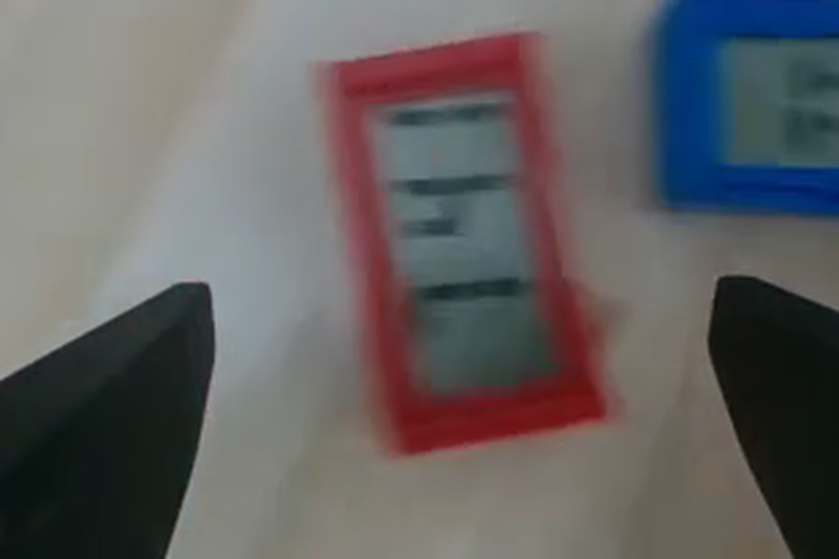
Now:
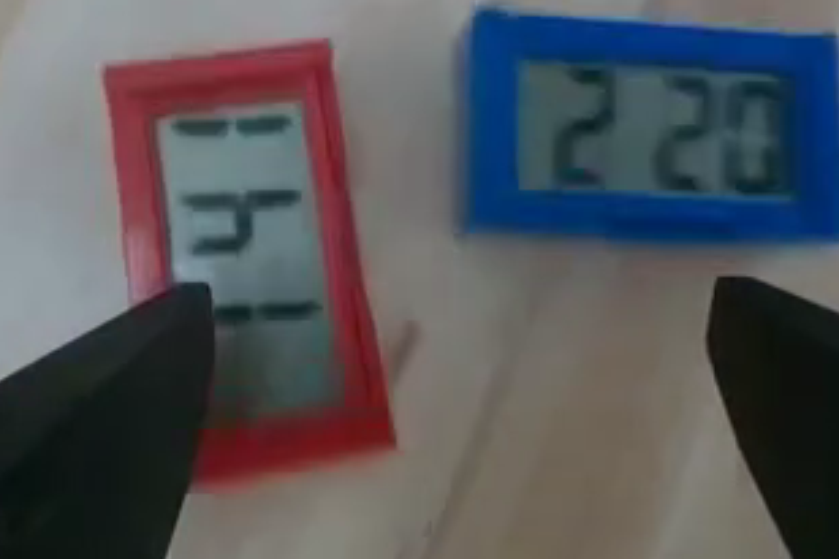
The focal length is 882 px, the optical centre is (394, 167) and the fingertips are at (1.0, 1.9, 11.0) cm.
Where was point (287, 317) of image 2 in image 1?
[497, 294]
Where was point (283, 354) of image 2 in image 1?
[496, 329]
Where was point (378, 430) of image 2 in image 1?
[586, 401]
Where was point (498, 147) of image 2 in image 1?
[696, 126]
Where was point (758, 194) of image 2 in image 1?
out of view
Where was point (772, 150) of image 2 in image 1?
out of view
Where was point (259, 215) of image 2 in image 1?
[468, 199]
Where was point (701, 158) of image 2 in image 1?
out of view
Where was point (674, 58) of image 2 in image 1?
out of view
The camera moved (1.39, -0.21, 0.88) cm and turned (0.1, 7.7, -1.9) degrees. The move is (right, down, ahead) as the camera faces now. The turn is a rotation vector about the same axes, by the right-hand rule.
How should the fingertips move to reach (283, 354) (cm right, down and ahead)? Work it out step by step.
Match in image 1: (496, 329)
Lens distortion: small
Corrected for the turn = (496, 329) rotated by (-0.1, -7.7, 1.9) degrees = (372, 331)
Disparity in x = 372 - 283 = 89 px
Pixels from centre = 372 - 394 = -22 px
Depth = (focal length * move right - pixels from centre * move ahead) / disparity = (882 * 1.39 - (-22) * 0.88) / 89 = (1225.98 - (-19.36)) / 89 = 1245.34 / 89 = 14.0 cm
Right of the camera = (x - centre x) * depth / focal length = (283 - 394) * 14.0 / 882 = -1.8 cm
Down from the camera = (y - centre y) * depth / focal length = (354 - 167) * 14.0 / 882 = 3.0 cm
Offset = (right, down, depth) - fingertips = (-1.8, 3.0, 14.0) - (1.0, 1.9, 11.0) = (-2.8, 1.1, 3.0) cm
Would closing now pinch that exact spot? no
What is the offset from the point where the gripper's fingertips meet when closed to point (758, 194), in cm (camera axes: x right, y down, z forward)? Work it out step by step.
Match in image 1: out of view, so can't triangulate
Estimated depth ~ 14.1 cm
Right of the camera = (x - centre x) * depth / focal length = (758 - 394) * 14.1 / 882 = 5.8 cm
Down from the camera = (y - centre y) * depth / focal length = (194 - 167) * 14.1 / 882 = 0.4 cm
Offset = (right, down, depth) - fingertips = (5.8, 0.4, 14.1) - (1.0, 1.9, 11.0) = (4.8, -1.5, 3.1) cm
Would closing now pinch that exact spot? no
